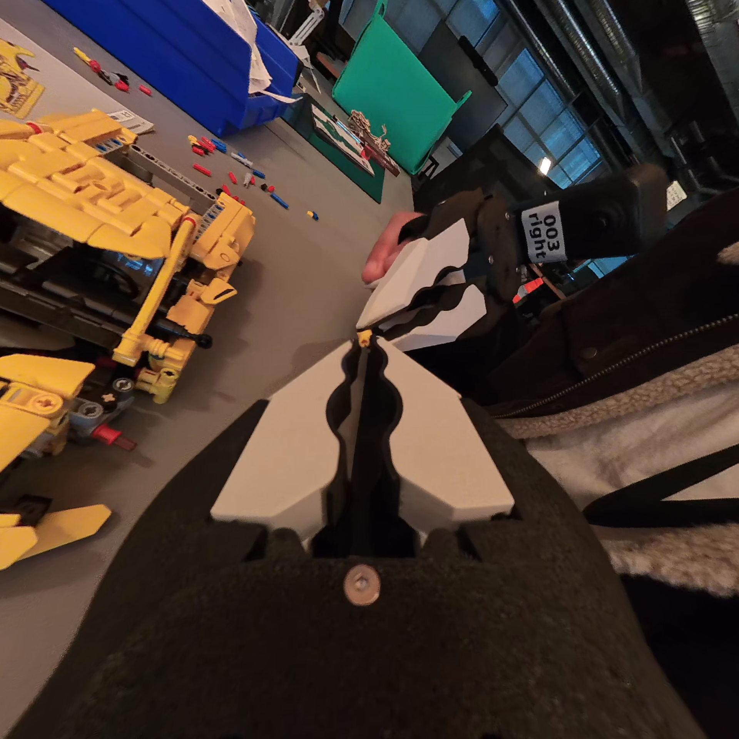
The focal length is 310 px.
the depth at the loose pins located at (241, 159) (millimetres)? 379 millimetres
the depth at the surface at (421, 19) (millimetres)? 4876 millimetres
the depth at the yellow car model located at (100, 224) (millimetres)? 126 millimetres
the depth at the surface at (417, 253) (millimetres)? 170 millimetres
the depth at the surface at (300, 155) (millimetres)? 538 millimetres
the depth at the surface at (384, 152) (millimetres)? 1081 millimetres
